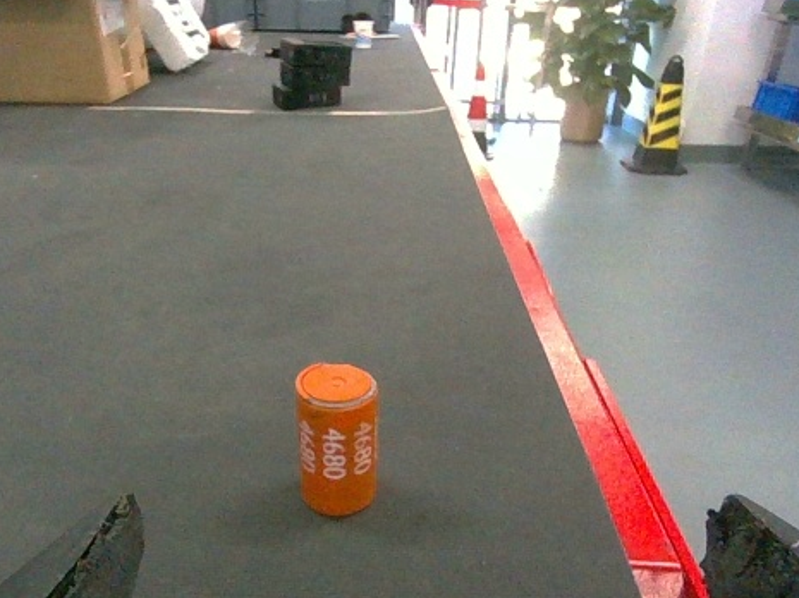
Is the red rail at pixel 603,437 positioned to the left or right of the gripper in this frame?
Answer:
That's right.
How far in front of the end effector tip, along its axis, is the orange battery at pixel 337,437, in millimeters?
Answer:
Close to 229mm.
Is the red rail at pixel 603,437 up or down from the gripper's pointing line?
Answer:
You'd move down.
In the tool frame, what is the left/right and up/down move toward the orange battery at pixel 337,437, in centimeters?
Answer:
You'd move 2.2cm to the left and 15.1cm down.
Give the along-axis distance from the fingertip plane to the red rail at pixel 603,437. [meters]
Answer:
Around 0.311m forward.
